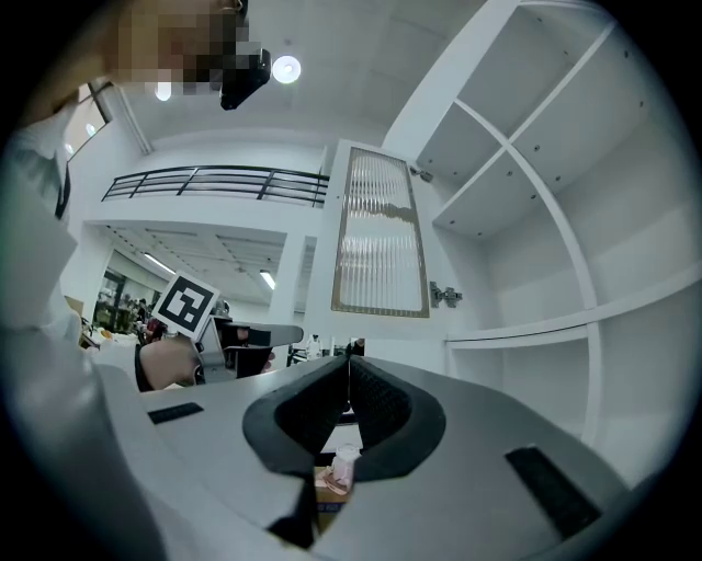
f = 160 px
nearer the camera? point 486,178 or point 343,128
Point 486,178
What's the camera-distance offset of point 294,152 beyond point 377,201?
216.1 centimetres
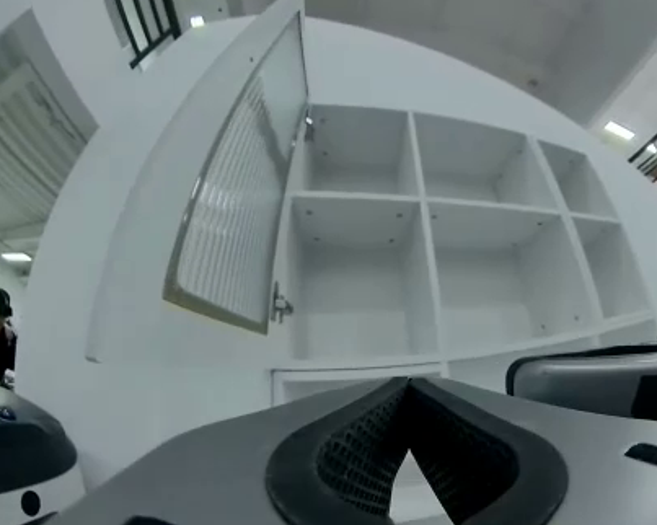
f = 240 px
nearer the camera? point 480,310 or point 232,304
Point 232,304
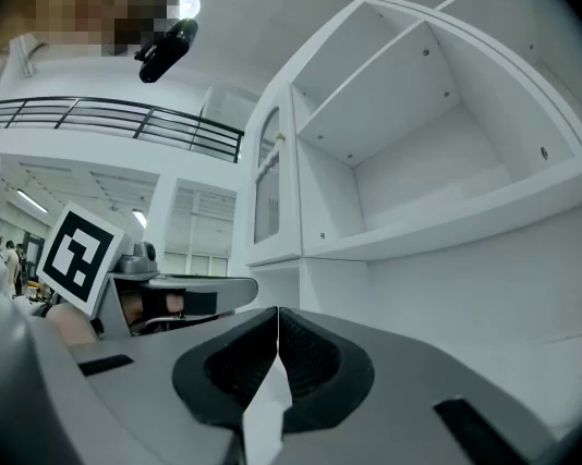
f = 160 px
nearer the camera? point 336,245 or point 283,342
Point 283,342
